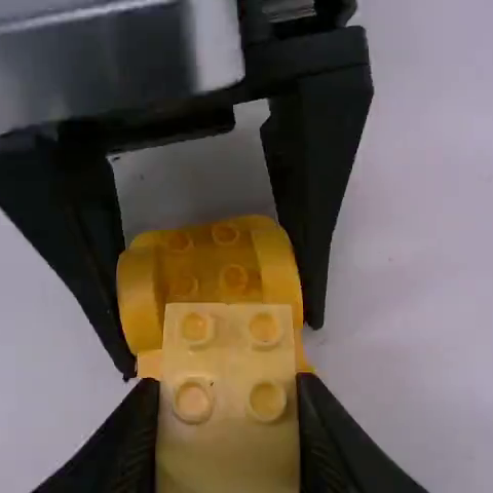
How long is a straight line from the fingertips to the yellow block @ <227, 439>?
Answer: Approximately 0.9cm
